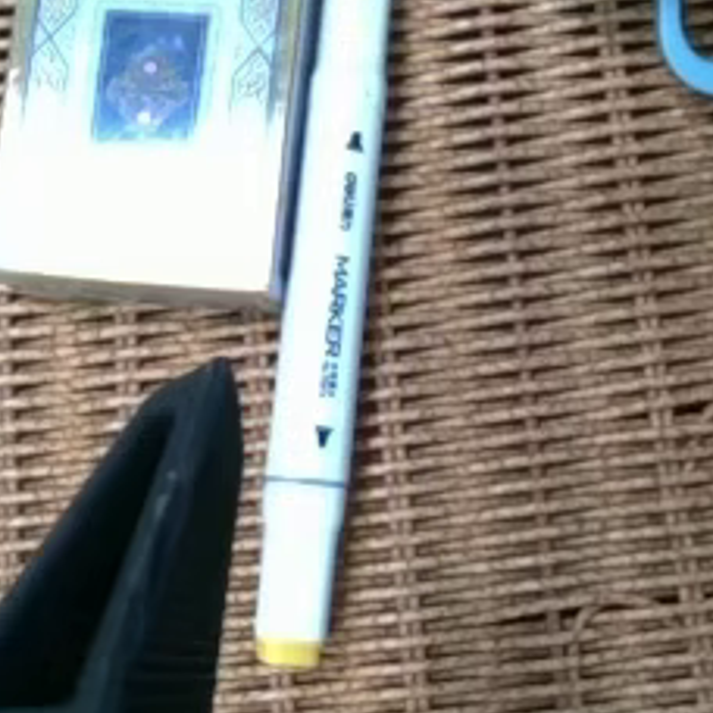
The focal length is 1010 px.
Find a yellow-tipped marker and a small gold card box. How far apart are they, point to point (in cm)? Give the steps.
Yellow-tipped marker: pixel (320, 295), depth ≈ 20.9 cm
Small gold card box: pixel (148, 73), depth ≈ 20.8 cm
Offset across the image ≈ 5.8 cm
Depth offset = 20.9 - 20.8 = 0.1 cm
Distance = sqrt(offset across the image^2 + depth offset^2) = sqrt(5.8^2 + 0.1^2) = 5.8 cm
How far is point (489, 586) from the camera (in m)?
0.215
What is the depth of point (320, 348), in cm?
20.8
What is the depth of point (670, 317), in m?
0.219
